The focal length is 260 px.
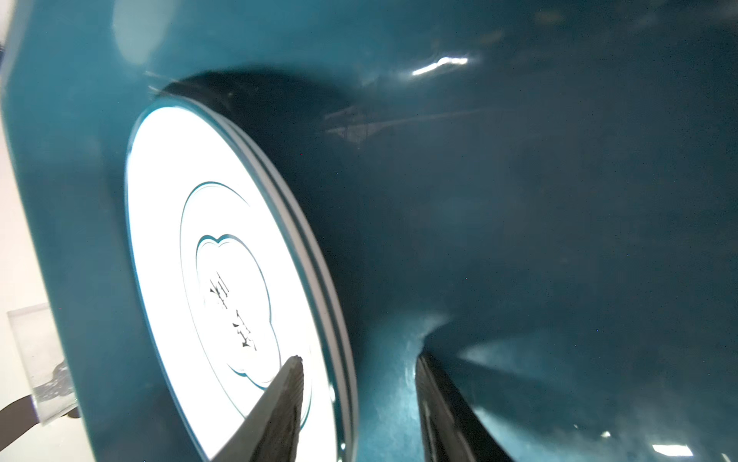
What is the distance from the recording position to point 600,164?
0.194ft

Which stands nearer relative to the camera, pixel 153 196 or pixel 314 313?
pixel 314 313

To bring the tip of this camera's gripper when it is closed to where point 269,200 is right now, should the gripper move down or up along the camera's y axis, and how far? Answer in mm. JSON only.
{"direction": "up", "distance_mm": 56}

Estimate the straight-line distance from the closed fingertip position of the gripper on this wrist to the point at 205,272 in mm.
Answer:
118

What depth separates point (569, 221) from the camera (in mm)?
64

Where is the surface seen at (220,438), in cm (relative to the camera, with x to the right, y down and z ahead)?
(-9.1, 13.4, 16.9)

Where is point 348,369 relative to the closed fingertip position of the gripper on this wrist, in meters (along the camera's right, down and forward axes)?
(-0.003, -0.002, -0.004)

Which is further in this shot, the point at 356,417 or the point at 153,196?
the point at 153,196

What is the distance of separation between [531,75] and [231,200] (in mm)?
122

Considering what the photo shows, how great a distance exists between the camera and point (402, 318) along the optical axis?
97 millimetres

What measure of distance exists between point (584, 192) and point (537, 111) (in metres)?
0.021

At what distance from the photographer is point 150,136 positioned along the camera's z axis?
134 mm

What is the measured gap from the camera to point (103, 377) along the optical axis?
0.186 meters

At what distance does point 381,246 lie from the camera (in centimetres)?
9.6

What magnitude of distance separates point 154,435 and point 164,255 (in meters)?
0.133

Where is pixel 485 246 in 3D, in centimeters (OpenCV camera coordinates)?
(3.7, 0.7, 7.6)

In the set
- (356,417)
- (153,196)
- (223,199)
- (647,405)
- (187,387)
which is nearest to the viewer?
(647,405)

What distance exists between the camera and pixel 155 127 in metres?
0.126

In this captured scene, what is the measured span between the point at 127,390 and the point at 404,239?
0.811 feet

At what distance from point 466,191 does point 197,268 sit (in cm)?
16.7

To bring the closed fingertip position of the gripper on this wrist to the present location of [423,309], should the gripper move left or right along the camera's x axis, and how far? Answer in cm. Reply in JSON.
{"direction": "right", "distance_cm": 2.4}

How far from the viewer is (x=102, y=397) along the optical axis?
0.609 feet

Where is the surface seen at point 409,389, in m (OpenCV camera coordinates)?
(0.020, 0.063, 0.102)

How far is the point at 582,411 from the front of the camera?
7.0cm

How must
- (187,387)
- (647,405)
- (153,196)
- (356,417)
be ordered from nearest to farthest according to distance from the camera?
(647,405) < (356,417) < (153,196) < (187,387)

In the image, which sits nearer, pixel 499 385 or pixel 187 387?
pixel 499 385
